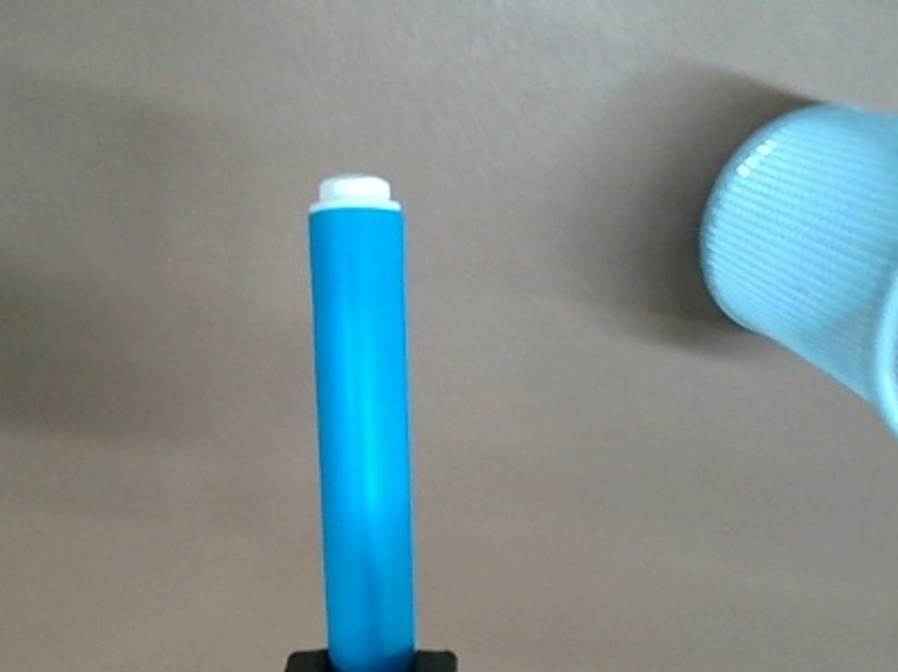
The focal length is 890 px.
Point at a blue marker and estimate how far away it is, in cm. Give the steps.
Pixel: (356, 224)
Opposite edges: (324, 548), (411, 546)
Span in pixels = √((411 - 324)² + (548 - 546)²) = 87 px
Actual span ≈ 1.4 cm
Distance from the camera = focal length × actual span / span in pixels = 890 × 1.4 / 87 = 14.3 cm
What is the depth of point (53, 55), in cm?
23.5
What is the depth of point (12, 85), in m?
0.24
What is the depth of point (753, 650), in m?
0.39
